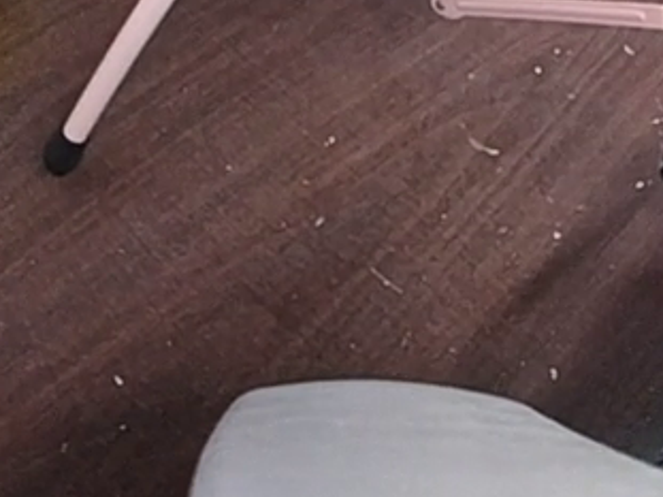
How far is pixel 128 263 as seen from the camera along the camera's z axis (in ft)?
1.103

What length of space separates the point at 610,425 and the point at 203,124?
253 millimetres

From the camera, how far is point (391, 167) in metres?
0.362

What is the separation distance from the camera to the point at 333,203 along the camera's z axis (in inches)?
13.86

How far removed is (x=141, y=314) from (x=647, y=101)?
11.93 inches

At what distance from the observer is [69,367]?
12.26 inches

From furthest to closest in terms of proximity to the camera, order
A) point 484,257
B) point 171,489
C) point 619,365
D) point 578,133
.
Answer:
point 578,133
point 484,257
point 619,365
point 171,489

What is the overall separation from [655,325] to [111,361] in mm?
257

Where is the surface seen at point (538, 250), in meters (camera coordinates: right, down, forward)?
(0.101, 0.001, 0.340)

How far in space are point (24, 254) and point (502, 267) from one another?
0.235 m

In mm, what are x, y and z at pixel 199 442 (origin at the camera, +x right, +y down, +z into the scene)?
(-57, 83, 297)

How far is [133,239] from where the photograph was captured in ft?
1.123

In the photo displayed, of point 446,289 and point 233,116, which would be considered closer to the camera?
point 446,289

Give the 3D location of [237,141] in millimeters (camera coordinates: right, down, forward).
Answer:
(-49, -55, 369)

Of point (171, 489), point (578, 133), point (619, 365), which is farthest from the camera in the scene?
point (578, 133)

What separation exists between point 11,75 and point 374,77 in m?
0.215

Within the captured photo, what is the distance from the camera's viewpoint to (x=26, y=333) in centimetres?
31.9

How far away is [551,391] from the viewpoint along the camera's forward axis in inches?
12.11

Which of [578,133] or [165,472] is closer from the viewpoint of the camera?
[165,472]

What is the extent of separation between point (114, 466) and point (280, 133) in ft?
0.608

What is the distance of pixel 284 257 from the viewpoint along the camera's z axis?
338 millimetres

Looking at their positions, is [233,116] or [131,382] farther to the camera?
[233,116]

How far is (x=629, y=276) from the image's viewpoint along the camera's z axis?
0.334m
